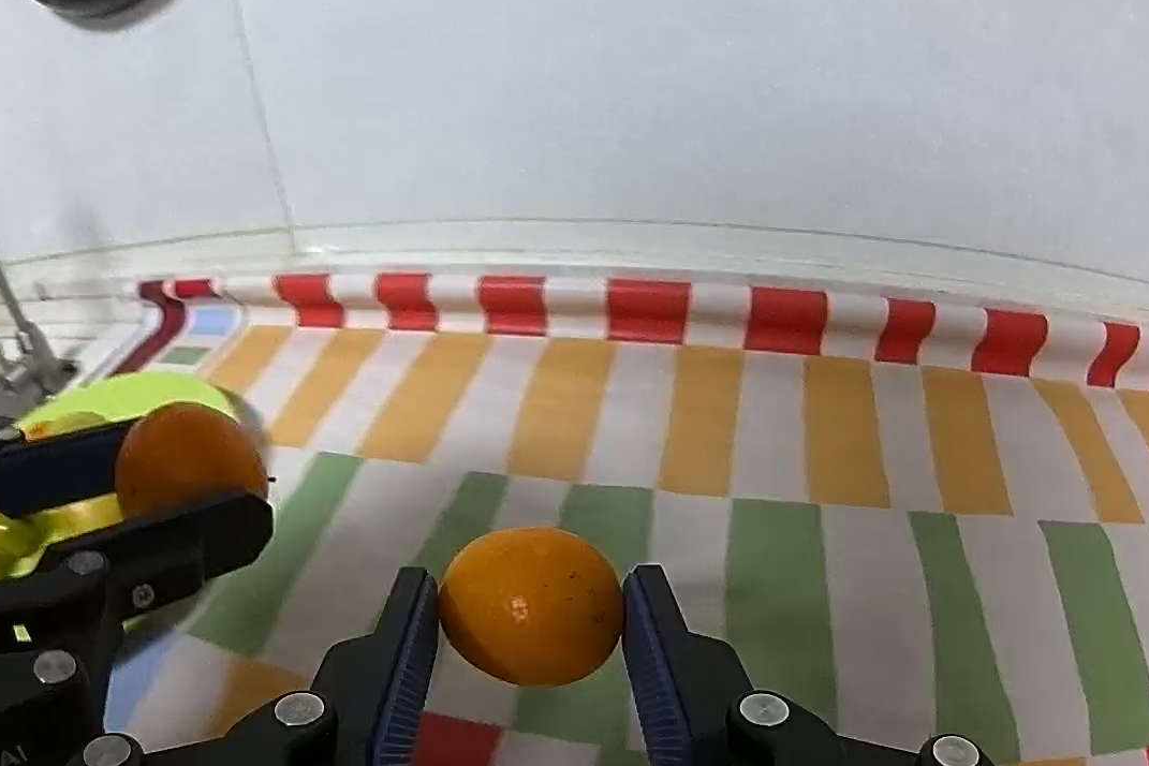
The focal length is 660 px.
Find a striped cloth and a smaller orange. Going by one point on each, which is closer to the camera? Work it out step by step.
Striped cloth: pixel (933, 518), depth ≈ 24.1 cm
Smaller orange: pixel (528, 605), depth ≈ 10.9 cm
Comparison: 10.9 < 24.1
Closer to the camera: smaller orange
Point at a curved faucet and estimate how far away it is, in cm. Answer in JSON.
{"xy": [39, 363], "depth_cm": 41.1}
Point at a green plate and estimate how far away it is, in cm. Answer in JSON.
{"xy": [122, 397], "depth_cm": 35.1}
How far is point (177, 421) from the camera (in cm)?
14.0
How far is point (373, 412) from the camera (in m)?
0.338
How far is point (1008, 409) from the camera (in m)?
0.284
